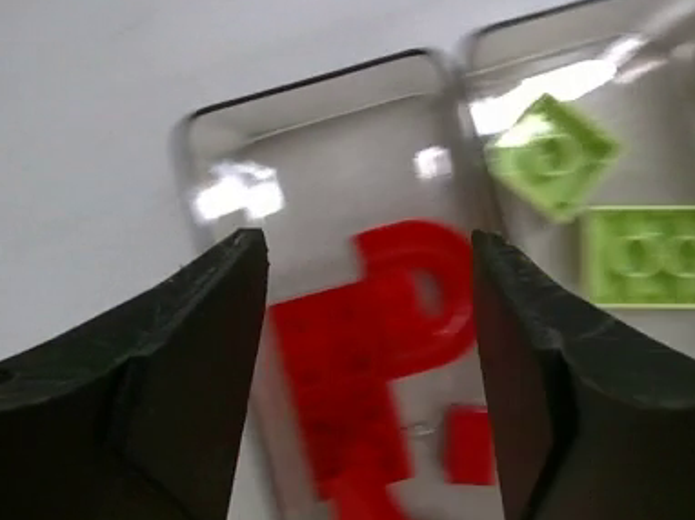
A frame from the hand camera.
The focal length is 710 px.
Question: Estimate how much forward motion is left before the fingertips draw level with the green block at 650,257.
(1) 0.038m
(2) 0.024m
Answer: 1

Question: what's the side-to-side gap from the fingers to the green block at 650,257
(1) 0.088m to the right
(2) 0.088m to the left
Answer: 1

